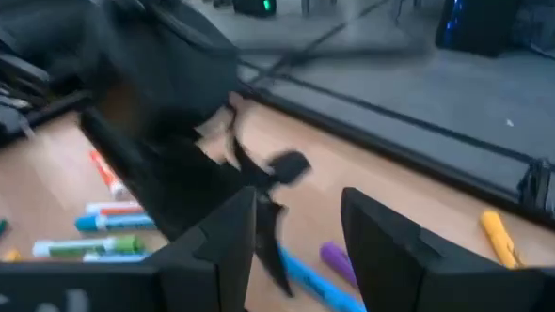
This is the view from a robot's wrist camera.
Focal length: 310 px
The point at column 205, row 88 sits 0.16 metres from the camera.
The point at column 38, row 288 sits 0.03 metres from the camera.
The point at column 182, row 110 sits 0.15 metres from the camera.
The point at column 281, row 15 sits 3.17 metres from the camera.
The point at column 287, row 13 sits 3.21 metres from the camera.
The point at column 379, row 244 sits 0.08 metres from the camera.
